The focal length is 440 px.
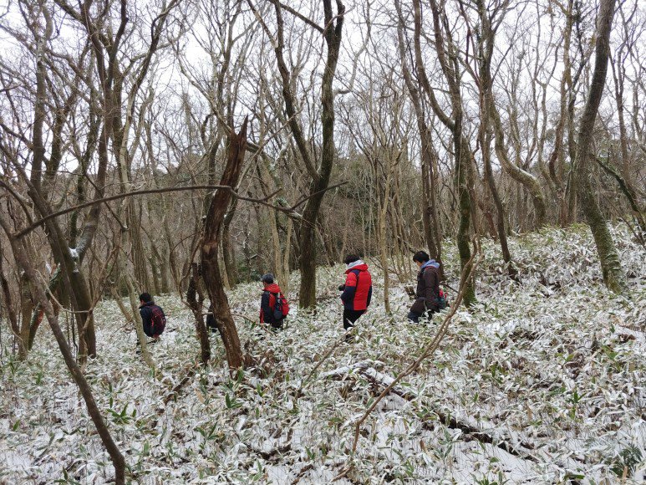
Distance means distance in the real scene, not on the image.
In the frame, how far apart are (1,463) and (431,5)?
886 cm

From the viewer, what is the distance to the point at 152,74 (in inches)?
389

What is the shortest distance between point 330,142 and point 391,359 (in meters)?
4.44

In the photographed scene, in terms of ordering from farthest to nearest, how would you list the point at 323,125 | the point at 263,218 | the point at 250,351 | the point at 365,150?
the point at 263,218, the point at 365,150, the point at 323,125, the point at 250,351

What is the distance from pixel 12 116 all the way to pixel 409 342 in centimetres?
758

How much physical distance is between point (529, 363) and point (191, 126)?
54.9ft

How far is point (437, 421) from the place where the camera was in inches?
174

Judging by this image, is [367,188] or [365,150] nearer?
[365,150]

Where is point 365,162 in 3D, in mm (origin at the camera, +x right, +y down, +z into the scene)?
(2258, -4228, 23484)

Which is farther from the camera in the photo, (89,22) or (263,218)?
(263,218)

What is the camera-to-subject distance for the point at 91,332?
299 inches

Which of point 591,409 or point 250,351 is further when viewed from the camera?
point 250,351

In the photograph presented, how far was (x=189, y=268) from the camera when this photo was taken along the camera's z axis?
5.71 meters

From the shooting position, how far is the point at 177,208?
24344mm

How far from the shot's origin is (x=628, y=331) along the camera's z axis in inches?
216

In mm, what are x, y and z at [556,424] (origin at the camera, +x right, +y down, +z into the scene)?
(2177, 1691, 4125)

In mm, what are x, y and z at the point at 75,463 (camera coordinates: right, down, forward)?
(-2389, 2135, 4281)

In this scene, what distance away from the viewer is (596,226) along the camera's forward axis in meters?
7.40

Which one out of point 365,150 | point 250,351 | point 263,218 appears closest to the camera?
point 250,351

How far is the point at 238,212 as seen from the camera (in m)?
21.0

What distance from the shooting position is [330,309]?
32.7 feet

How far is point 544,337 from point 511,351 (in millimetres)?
808

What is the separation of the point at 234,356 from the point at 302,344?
46.7 inches
